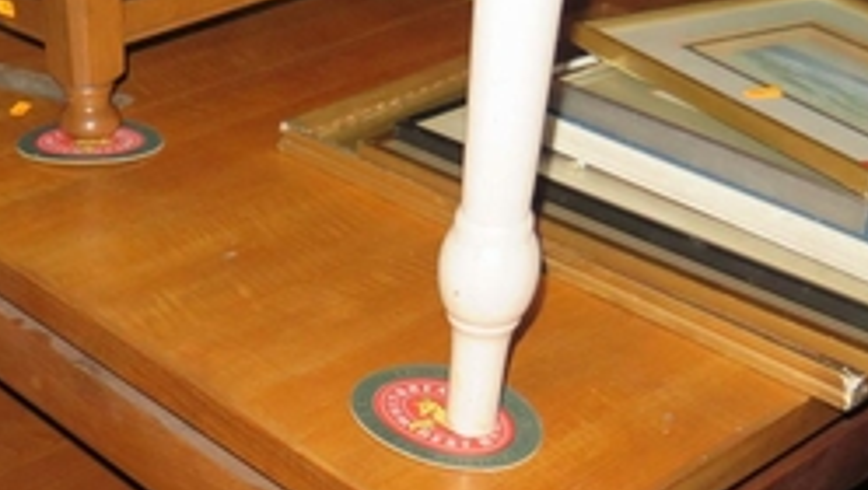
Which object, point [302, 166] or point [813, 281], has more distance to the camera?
point [302, 166]
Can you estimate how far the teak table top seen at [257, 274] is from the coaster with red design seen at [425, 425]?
19 cm
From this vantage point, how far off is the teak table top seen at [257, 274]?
134 cm
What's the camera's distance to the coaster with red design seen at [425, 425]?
120 cm
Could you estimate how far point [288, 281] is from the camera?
133 cm
